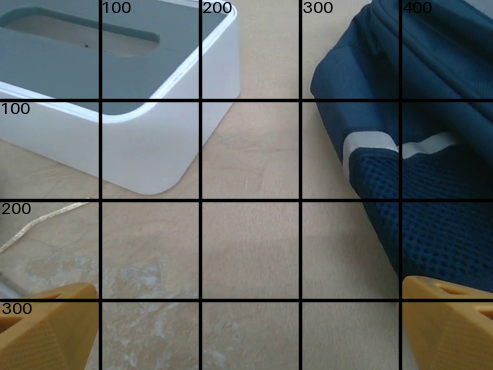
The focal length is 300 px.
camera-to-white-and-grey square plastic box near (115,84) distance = 0.16m
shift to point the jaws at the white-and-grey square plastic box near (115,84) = 0.07m to the left, 0.05m up
